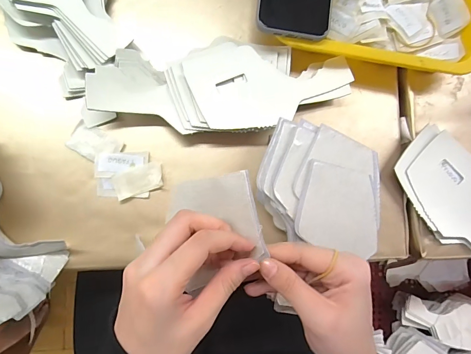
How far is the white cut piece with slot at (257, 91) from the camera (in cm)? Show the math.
Opposite edges: (186, 81), (353, 81)
Real span ≈ 18.5 cm
Span in pixels = 353 − 186 = 167 px
Focal length ≈ 320 px
Depth = focal length × real span ÷ span in pixels = 320 × 18.5 ÷ 167 = 35.4 cm
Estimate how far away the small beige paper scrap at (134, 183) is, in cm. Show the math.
Opposite edges: (114, 188), (162, 173)
Real span ≈ 5.5 cm
Span in pixels = √((162 − 114)² + (188 − 173)²) = 50 px
Depth = focal length × real span ÷ span in pixels = 320 × 5.5 ÷ 50 = 35.2 cm
